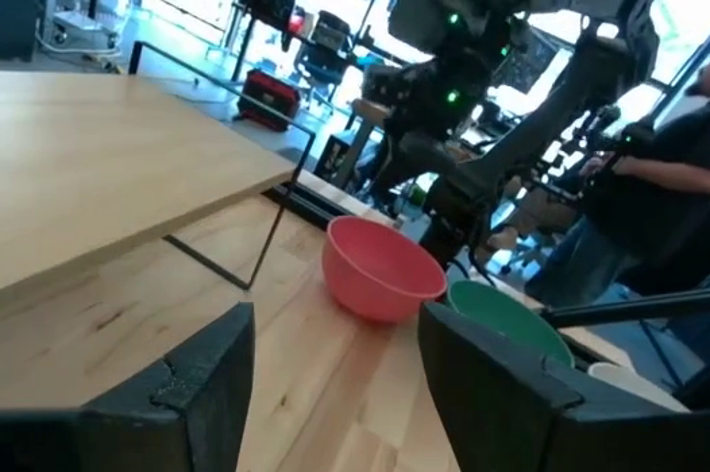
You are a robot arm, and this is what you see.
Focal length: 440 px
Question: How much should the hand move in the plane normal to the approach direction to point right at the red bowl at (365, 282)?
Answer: It's 60 millimeters to the right and 139 millimeters down in the gripper's frame.

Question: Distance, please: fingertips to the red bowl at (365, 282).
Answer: About 365 millimeters straight-line.

